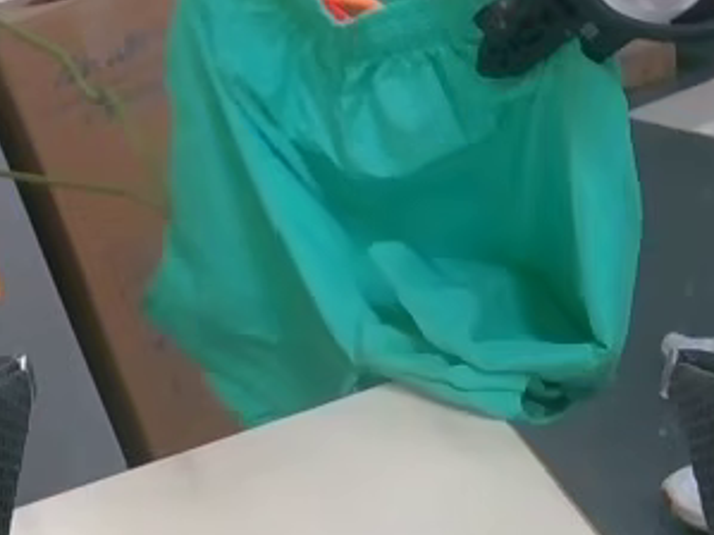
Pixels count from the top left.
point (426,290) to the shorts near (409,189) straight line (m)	0.058
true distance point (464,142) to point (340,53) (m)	0.083
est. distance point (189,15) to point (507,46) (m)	0.191
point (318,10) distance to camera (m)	0.519
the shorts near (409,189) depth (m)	0.547
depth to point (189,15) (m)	0.540
